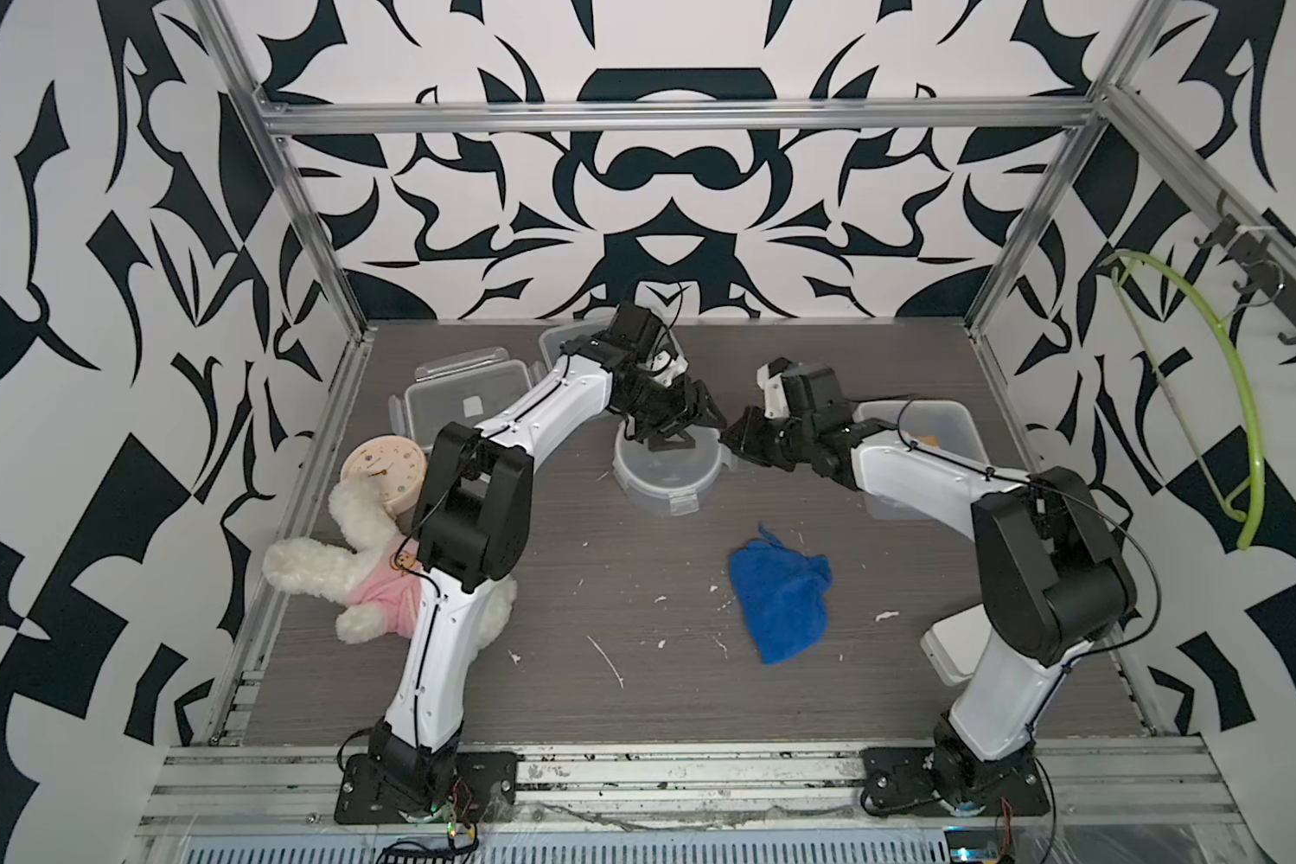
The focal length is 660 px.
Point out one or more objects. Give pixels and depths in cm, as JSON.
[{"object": "clear rectangular lunch box lid", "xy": [436, 384], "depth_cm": 113.0}, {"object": "blue microfiber cloth", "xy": [783, 589], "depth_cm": 85.9}, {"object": "green bow saw", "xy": [1253, 528], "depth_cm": 68.0}]
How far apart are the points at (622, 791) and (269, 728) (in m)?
0.440
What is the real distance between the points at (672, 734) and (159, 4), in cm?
106.9
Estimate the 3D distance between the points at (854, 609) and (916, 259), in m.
0.635
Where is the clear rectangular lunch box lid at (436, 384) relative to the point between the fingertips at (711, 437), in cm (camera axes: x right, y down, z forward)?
-45.4, -7.7, 18.9
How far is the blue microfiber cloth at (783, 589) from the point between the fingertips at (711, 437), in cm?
22.7
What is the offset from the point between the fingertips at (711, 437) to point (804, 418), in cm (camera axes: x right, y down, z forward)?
8.8, -3.5, -18.4
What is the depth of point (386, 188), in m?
1.048
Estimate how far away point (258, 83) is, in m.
0.916
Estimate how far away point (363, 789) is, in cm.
74.9
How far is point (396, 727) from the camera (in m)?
0.645
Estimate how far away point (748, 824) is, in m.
0.733
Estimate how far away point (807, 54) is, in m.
0.898
